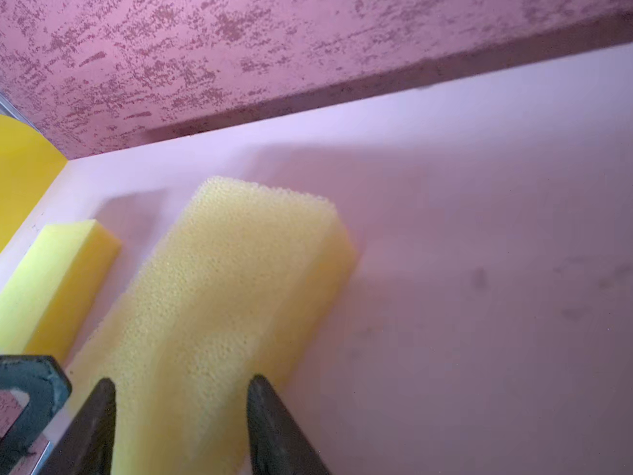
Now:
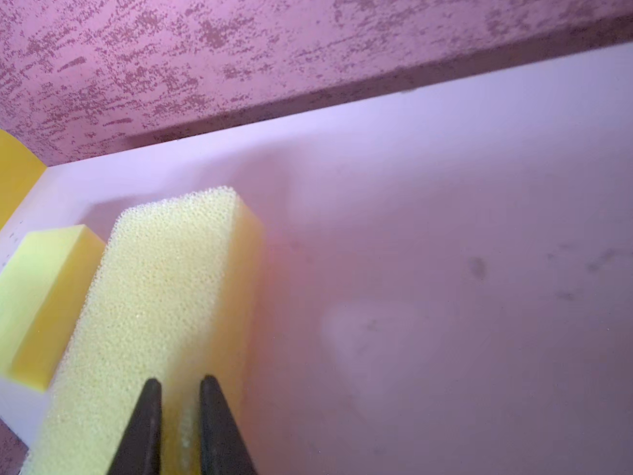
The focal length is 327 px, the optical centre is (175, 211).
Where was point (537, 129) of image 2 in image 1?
[560, 131]
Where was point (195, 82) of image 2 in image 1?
[212, 76]
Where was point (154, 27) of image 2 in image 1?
[171, 21]
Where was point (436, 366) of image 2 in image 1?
[426, 378]
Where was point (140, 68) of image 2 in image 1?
[158, 62]
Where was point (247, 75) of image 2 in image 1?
[265, 68]
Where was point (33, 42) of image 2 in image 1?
[55, 38]
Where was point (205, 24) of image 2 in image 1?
[221, 17]
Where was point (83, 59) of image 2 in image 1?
[103, 54]
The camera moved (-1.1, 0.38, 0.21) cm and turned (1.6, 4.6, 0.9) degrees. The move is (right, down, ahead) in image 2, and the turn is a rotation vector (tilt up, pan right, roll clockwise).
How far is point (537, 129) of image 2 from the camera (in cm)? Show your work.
Match in image 1: (560, 131)
Lens distortion: small
With the camera's turn undone = (560, 131) rotated by (-1.6, -4.6, -0.9) degrees = (500, 142)
Parallax in x = 500 − 537 = -37 px
Pixels from centre = 500 − 175 = 325 px
Depth = (focal length × move right − pixels from centre × move ahead) / parallax = (327 × (-1.1) − 325 × 0.21) / (-37) = (-359.7 − 68.25) / (-37) = -427.95 / (-37) = 11.6 cm
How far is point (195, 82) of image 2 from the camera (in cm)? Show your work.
Match in image 1: (212, 76)
Lens distortion: small, but non-square pixels can throw off triangulation
Depth ≈ 33.1 cm
